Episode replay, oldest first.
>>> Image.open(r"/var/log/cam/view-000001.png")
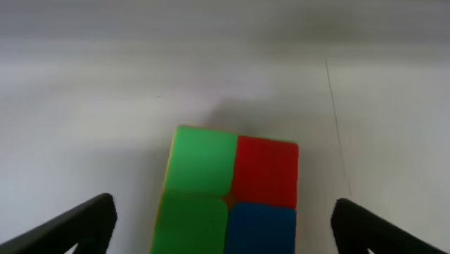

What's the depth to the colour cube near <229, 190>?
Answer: about 3.9 inches
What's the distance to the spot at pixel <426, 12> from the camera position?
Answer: about 7.4 inches
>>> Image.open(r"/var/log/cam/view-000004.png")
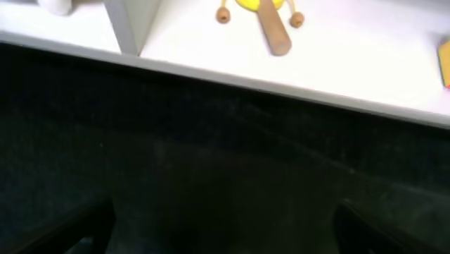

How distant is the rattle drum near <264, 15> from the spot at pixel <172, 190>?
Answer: about 7.0 inches
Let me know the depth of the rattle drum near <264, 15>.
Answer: about 7.7 inches
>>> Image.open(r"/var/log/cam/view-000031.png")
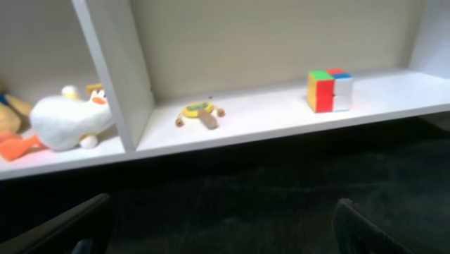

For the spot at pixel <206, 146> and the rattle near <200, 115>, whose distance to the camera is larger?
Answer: the rattle near <200, 115>
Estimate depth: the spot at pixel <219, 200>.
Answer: about 12.8 inches
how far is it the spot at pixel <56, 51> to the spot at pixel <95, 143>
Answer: about 7.5 inches
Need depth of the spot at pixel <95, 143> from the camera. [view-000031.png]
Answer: about 12.5 inches
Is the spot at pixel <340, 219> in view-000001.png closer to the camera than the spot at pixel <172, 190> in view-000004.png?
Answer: yes
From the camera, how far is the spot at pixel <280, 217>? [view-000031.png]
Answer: about 11.4 inches
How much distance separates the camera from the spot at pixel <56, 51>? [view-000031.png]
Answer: about 15.0 inches
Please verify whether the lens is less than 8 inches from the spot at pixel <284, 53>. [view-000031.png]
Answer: no
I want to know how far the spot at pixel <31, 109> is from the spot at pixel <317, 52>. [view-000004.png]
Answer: about 11.1 inches
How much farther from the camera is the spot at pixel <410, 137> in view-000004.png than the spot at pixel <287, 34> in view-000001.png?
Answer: 4.4 inches
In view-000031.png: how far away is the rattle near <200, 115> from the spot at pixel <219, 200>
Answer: about 5.0 inches
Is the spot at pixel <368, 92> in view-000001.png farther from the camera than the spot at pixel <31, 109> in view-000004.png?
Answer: no
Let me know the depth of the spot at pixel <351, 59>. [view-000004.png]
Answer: about 7.9 inches
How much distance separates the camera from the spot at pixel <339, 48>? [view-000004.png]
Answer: about 8.0 inches
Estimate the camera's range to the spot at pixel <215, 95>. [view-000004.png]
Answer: about 10.6 inches
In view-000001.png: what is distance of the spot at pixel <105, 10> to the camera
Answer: about 6.5 inches
